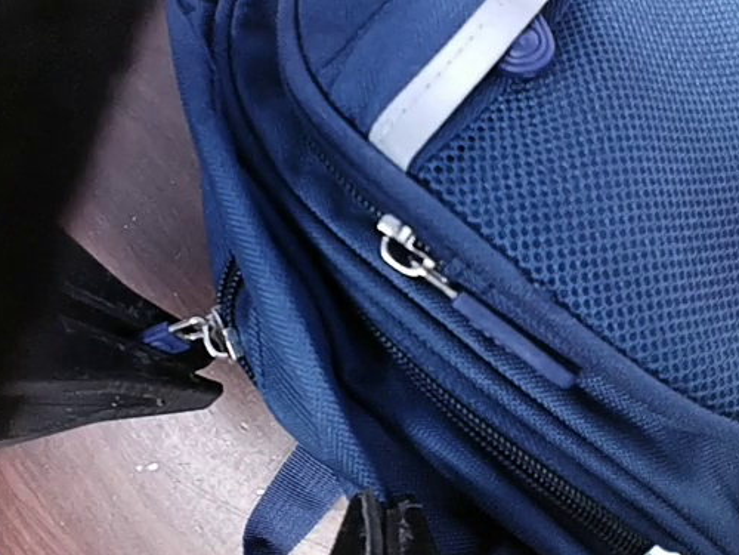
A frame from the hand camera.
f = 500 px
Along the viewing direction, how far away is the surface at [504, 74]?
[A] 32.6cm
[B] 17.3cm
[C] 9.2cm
C
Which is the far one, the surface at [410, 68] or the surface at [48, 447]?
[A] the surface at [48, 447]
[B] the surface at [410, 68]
A
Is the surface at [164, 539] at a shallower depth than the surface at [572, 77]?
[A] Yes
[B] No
B
